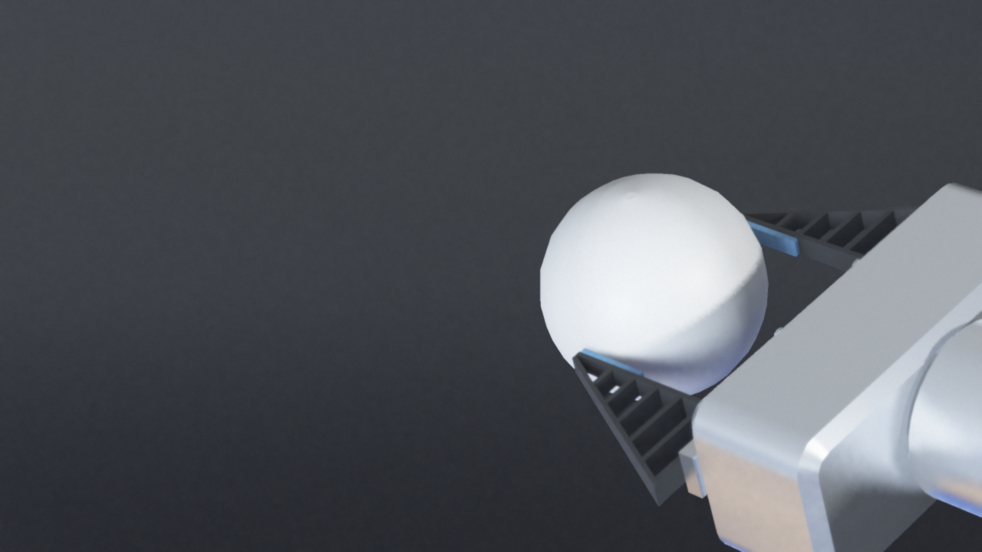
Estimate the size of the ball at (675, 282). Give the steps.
True span ≈ 6.5 cm
Endpoints: (546, 253), (766, 303)
Span in the image = sqrt((766 - 546)^2 + (303 - 253)^2) = 226 px
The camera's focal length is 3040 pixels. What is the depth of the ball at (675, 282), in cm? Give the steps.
Distance from the camera = focal length * true span / span in the image = 3040 * 6.5 / 226 = 87.4 cm
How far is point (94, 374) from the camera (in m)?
1.509
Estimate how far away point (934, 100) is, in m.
1.267
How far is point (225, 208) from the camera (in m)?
1.353
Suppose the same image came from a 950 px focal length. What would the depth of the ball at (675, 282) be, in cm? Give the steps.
Distance from the camera = focal length * true span / span in the image = 950 * 6.5 / 226 = 27.3 cm
